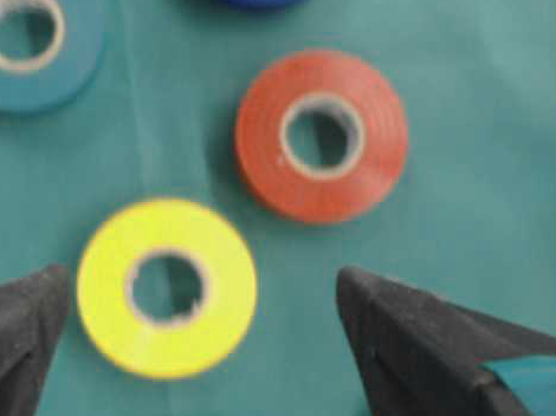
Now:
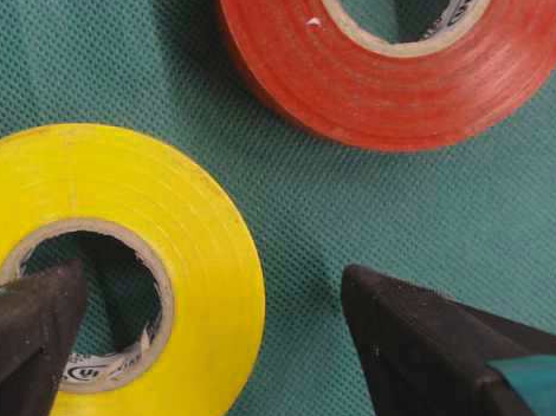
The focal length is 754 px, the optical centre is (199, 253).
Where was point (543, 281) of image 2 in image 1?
hidden
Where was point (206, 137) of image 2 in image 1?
[227, 213]
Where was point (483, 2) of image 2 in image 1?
[359, 154]
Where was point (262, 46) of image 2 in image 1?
[257, 169]
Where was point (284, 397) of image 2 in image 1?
[263, 351]
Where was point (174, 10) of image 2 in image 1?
[214, 151]
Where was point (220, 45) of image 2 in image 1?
[236, 169]
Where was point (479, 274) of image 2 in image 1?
hidden
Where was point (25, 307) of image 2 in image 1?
on the gripper
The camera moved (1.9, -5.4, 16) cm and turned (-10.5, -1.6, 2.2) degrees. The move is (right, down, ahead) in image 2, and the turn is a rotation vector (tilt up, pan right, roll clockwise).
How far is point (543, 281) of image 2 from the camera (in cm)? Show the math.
In image 1: hidden, so can't triangulate
Depth by eye ≈ 17.7 cm
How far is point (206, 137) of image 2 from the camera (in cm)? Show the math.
In image 1: (227, 213)
Lens distortion: small
With the camera's turn undone = (227, 213) rotated by (10.5, 1.6, -2.2) degrees = (245, 70)
Parallax in y = 70 - 137 = -67 px
Pixels from centre = 70 - 253 = -183 px
Depth = (focal length × move down - pixels from centre × move ahead) / parallax = (754 × (-5.4) - (-183) × 16) / (-67) = (-4071.6 - (-2928)) / (-67) = -1143.6 / (-67) = 17.1 cm
